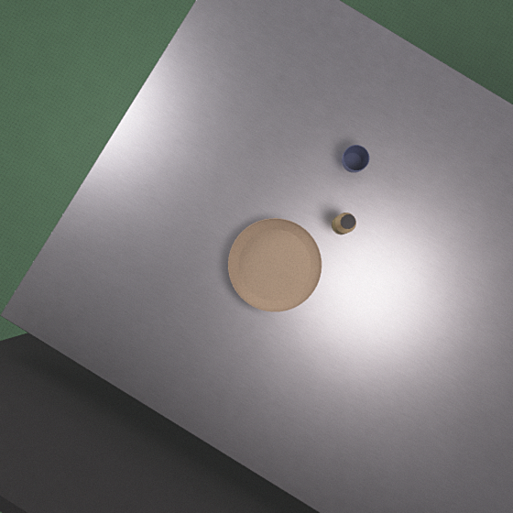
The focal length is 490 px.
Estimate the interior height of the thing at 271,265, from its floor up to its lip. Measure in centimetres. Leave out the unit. 2.1
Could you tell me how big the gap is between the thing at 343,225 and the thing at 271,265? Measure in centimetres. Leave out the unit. 5.0
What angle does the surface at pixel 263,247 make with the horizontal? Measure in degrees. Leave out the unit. 0
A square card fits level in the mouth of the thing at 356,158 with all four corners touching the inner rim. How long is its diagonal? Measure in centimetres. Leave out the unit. 5.4
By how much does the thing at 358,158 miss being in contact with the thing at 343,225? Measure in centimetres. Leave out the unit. 9.3
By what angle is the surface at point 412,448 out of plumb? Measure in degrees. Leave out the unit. 90
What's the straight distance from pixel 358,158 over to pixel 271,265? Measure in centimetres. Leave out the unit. 30.9
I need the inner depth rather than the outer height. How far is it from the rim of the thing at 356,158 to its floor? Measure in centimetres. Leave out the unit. 4.3
